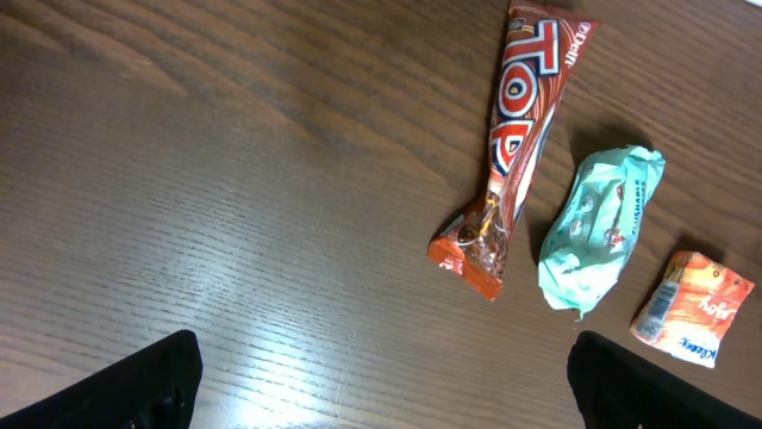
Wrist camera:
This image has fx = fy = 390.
[request] i need the depth for the snack bag at x=684, y=321
[reply] 0.277 m
[request] i need the depth for the teal packet
[reply] 0.243 m
[request] left or right of the jaws: the teal packet
[reply] right
[request] In this picture, the snack bag at x=684, y=321 is left of the gripper or right?
[reply] right
